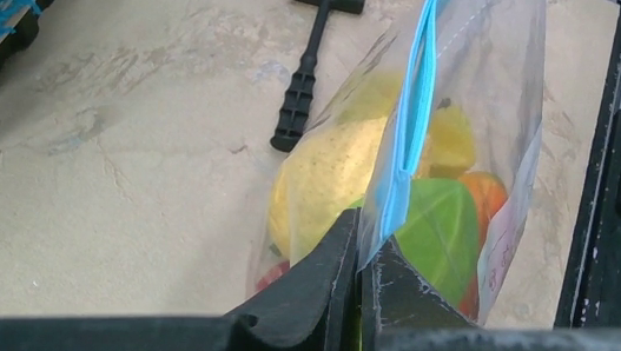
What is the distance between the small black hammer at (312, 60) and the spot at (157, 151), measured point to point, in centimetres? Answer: about 14.5 centimetres
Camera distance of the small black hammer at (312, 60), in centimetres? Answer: about 43.5 centimetres
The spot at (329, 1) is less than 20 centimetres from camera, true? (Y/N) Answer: N
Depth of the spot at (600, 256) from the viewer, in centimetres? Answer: about 35.5 centimetres
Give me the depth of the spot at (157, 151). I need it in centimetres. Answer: about 38.6 centimetres
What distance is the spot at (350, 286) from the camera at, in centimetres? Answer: about 9.6 centimetres
